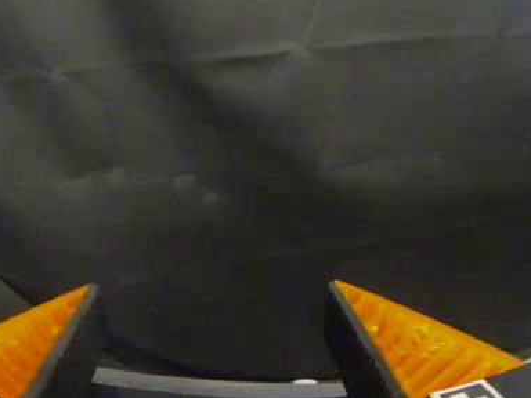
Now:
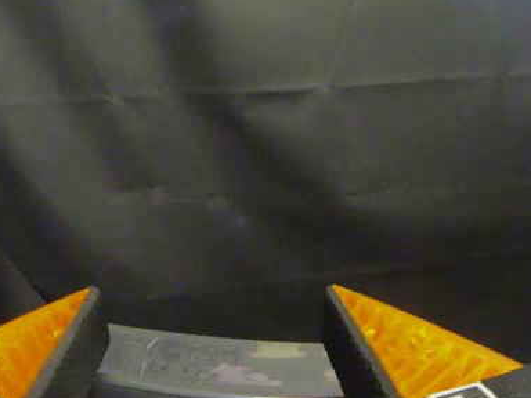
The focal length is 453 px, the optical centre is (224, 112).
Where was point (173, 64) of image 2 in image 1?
[121, 30]
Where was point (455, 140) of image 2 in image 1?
[448, 106]
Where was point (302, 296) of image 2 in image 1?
[282, 275]
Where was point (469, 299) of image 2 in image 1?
[456, 267]
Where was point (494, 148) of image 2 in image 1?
[490, 115]
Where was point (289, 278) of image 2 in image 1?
[267, 257]
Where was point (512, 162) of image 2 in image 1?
[508, 130]
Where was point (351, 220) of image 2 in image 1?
[333, 194]
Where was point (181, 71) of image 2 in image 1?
[131, 38]
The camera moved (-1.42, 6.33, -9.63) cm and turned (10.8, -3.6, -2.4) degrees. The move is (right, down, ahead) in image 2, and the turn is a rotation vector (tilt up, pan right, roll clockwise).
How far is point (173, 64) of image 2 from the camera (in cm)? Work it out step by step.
In image 1: (121, 30)
Lens distortion: too large to triangulate
Depth by eye ≈ 64.7 cm
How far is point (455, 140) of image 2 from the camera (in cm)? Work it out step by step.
In image 1: (448, 106)
Lens distortion: too large to triangulate
Depth by eye ≈ 66.4 cm
